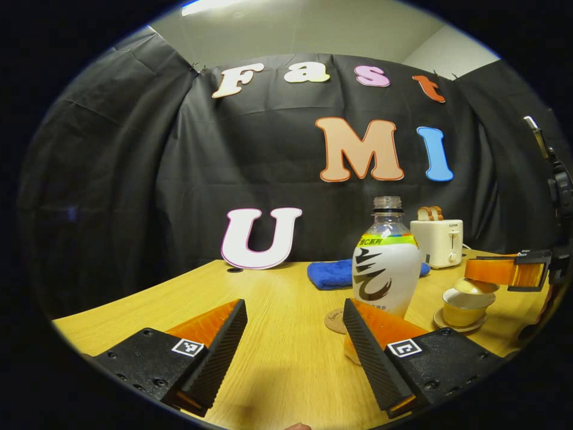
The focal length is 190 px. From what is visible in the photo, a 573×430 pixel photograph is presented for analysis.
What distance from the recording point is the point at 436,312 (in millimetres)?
182

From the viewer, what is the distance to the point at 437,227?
1.377 ft

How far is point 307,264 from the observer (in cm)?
65.0

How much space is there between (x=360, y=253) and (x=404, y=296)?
6.0cm

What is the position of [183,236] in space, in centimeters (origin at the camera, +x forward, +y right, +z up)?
(68.8, -41.6, -9.4)

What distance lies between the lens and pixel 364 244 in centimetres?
14.4

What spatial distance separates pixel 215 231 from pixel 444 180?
1.043m

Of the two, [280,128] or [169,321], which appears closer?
[169,321]

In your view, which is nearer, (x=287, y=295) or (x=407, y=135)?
(x=287, y=295)

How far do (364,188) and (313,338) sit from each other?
63.7 cm

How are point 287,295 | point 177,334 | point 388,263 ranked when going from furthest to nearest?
point 287,295, point 388,263, point 177,334

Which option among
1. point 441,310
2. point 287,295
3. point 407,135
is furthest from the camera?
point 407,135

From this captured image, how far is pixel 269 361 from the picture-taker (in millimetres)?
157

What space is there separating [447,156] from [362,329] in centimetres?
100.3

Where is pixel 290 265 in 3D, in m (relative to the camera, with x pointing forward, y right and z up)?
(0.647, 0.015, -0.200)

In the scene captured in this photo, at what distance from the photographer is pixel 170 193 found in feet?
2.242

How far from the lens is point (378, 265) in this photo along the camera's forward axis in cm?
12.8

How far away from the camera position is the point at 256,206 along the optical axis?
0.736m

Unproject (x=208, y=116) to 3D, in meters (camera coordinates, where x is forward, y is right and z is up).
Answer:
(0.725, -0.370, 0.520)

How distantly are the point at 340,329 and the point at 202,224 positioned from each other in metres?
0.664

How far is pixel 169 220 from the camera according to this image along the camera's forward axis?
2.224ft

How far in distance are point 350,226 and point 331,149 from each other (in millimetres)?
351

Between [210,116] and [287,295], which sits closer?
[287,295]
